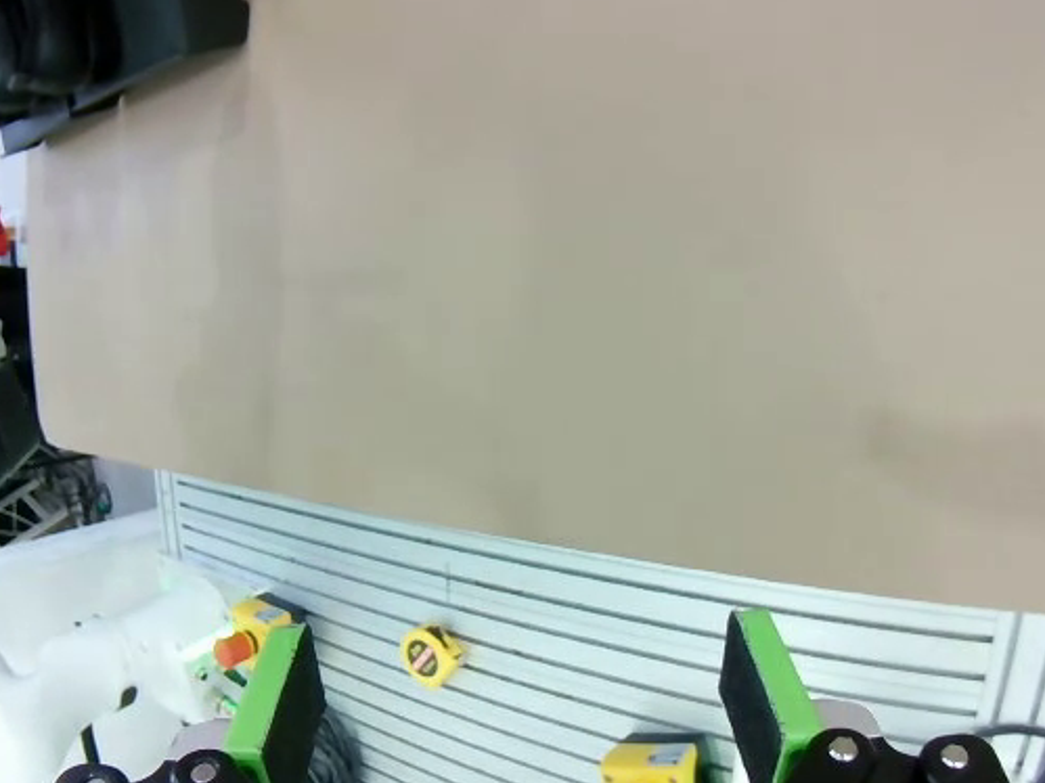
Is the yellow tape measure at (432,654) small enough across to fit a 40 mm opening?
no
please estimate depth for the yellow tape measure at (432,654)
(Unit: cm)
70.4 cm
